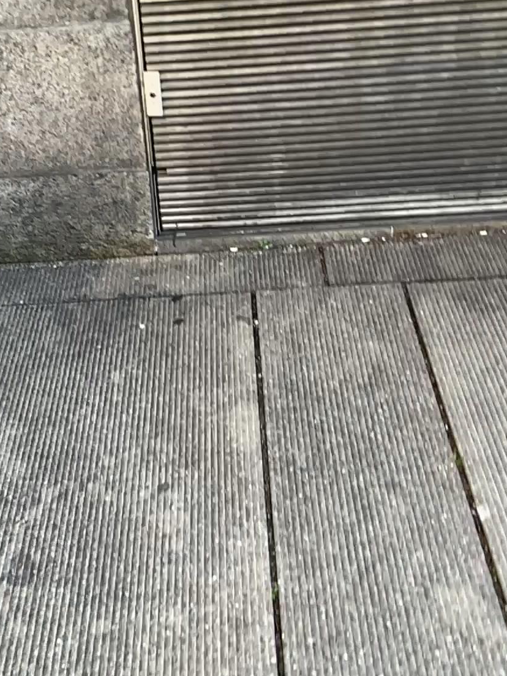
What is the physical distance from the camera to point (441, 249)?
2734 mm

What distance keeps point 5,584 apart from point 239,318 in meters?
0.98

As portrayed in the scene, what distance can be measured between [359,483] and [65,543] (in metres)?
0.61

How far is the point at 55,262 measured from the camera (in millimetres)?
2781

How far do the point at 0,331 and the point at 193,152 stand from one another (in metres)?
0.71

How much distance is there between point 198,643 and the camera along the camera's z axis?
173cm

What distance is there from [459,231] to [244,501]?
3.80 ft

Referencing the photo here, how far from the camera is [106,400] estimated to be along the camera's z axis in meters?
2.29

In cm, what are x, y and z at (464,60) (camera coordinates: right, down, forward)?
(53, -70, 247)

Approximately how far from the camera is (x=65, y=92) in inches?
98.1

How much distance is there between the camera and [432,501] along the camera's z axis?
199cm

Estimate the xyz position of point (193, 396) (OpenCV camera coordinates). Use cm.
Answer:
(-14, 14, 230)

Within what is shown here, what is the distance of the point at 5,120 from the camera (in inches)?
99.7

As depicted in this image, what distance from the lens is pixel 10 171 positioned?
2624 millimetres

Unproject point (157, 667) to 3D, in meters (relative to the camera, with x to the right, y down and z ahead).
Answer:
(-0.17, 0.57, 1.69)

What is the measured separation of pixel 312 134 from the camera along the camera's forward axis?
2.59 m

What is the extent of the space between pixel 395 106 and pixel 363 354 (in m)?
0.67
